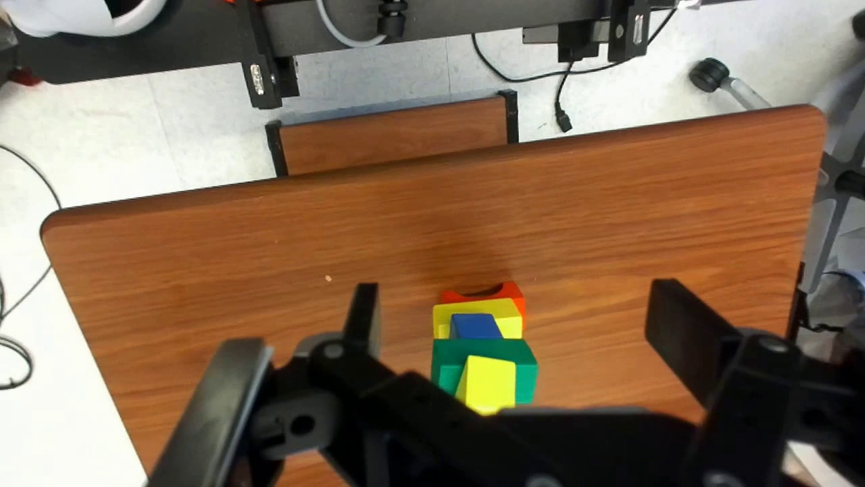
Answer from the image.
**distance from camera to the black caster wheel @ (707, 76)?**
38.7 inches.

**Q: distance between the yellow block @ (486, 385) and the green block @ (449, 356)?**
1.1 inches.

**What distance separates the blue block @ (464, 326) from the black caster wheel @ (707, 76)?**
36.5 inches.

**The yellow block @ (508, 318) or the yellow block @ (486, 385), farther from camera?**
The yellow block @ (508, 318).

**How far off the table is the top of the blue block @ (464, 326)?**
3.3 inches.

